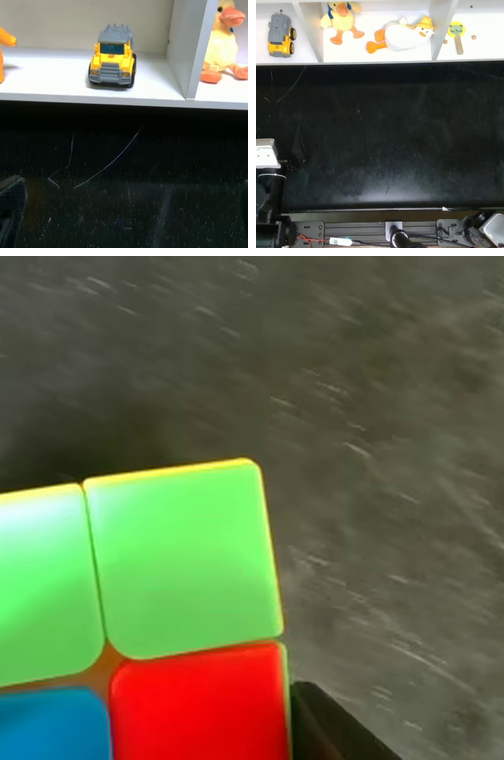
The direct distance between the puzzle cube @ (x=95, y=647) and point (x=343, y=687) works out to 78 millimetres.
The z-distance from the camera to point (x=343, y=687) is 150 millimetres.
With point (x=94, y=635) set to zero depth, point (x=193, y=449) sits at 53 millimetres.
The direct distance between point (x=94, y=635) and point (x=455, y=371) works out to 112 millimetres.
